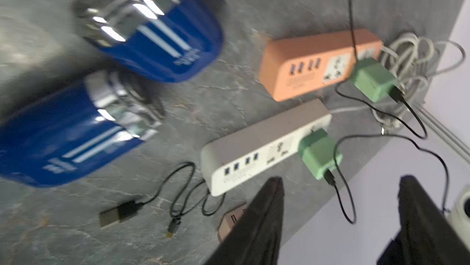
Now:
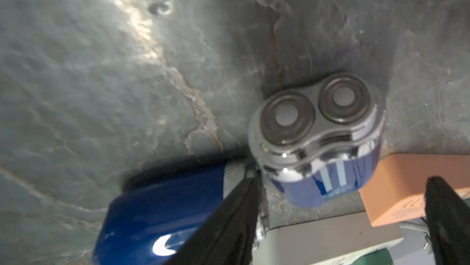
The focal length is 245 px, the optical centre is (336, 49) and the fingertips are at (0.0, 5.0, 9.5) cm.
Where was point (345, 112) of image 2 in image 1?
out of view
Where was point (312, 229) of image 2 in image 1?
[245, 133]
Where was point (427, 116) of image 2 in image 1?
out of view
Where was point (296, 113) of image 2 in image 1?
out of view
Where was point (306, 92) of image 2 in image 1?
out of view
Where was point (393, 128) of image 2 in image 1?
[250, 14]
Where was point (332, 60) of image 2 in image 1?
out of view
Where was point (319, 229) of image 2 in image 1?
[250, 130]
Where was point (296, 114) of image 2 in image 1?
out of view
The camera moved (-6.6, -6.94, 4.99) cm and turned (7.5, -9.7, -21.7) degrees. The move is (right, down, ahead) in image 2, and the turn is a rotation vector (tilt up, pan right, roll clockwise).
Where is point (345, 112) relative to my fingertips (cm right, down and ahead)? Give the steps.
In image 1: out of view, so can't triangulate
Estimated depth ≈ 9.4 cm
Right of the camera ≈ 0.4 cm
Down from the camera ≈ 2.2 cm
From the fingertips = (right, down, depth) - fingertips = (0.4, 2.2, 9.4) - (0.0, 5.0, 9.5) = (0.4, -2.8, -0.1) cm
Is that point where the fingertips would close? no
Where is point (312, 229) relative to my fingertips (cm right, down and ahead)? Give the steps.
In image 1: (245, 133)
Lens distortion: small
Corrected for the turn = (245, 133) rotated by (-7.5, 9.7, 21.7) degrees = (256, 132)
Disparity in y = 132 - 229 = -97 px
Pixels from centre = 132 - 49 = 83 px
Depth = (focal length * move down - pixels from centre * move ahead) / disparity = (245 * (-6.94) - 83 * 4.99) / (-97) = (-1700.3 - 414.17) / (-97) = -2114.47 / (-97) = 21.8 cm
Right of the camera ≈ -2.1 cm
Down from the camera ≈ 15.0 cm
From the fingertips = (right, down, depth) - fingertips = (-2.1, 15.0, 21.8) - (0.0, 5.0, 9.5) = (-2.1, 10.0, 12.3) cm
Is that point where the fingertips would close? no
